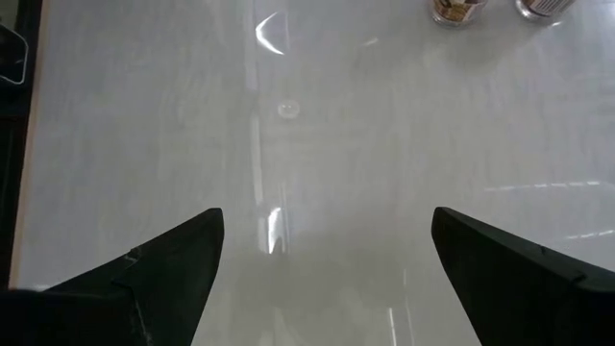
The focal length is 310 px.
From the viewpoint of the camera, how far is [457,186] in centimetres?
22.8

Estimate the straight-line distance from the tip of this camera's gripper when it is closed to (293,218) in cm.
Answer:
11.8

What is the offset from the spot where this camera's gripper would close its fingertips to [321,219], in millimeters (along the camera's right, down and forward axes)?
(0, 16, 115)

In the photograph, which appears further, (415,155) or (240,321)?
(415,155)

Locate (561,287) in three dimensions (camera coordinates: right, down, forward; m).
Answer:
(0.051, 0.023, 0.062)

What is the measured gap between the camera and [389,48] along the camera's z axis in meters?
0.257

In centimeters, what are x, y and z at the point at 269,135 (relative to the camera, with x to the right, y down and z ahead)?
(-2.8, -2.7, 24.0)

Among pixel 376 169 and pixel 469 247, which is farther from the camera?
pixel 376 169

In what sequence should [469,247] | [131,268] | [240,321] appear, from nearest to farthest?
[131,268] → [469,247] → [240,321]

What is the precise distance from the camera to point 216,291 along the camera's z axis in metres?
0.215

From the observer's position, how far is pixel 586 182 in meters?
0.228

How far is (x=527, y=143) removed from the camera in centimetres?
23.5

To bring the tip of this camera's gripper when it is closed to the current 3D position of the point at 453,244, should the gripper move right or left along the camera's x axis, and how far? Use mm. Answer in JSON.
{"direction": "right", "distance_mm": 35}

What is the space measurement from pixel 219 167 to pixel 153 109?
0.244 ft

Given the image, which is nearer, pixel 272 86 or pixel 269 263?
pixel 269 263

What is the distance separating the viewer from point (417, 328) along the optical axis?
0.208 m

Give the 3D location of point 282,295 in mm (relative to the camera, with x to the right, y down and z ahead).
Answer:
(-16, 85, 213)

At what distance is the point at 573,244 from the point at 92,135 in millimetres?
365

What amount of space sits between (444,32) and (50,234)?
1.128 feet

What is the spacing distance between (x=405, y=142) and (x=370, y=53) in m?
0.081

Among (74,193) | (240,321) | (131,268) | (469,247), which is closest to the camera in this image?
(131,268)

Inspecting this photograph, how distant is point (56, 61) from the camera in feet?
0.850

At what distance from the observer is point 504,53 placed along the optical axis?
254 mm

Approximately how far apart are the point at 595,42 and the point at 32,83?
46.2cm

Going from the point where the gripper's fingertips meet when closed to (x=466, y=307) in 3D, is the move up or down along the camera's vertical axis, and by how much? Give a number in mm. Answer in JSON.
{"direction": "down", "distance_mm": 22}

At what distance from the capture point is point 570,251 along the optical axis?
0.715 ft

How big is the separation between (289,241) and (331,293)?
0.147ft
